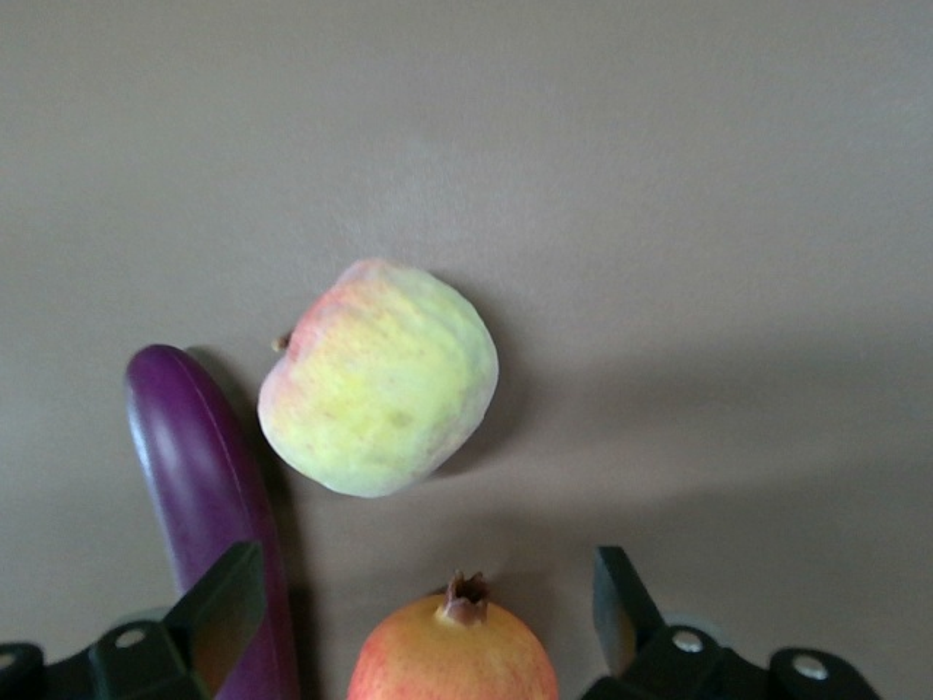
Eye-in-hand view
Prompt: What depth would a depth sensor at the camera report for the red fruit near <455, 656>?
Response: Looks like 17.9 cm.

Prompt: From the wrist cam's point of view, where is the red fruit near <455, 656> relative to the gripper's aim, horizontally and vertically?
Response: The offset is 0.6 cm right and 3.9 cm down.

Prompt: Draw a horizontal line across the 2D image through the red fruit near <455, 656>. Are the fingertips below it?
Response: No.

